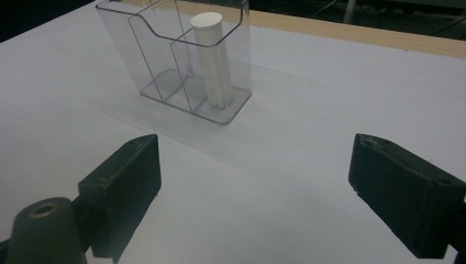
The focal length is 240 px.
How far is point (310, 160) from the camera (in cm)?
20.1
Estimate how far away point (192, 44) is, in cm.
17.7
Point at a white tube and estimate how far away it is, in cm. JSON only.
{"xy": [206, 22], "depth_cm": 20.3}
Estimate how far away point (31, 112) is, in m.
0.282
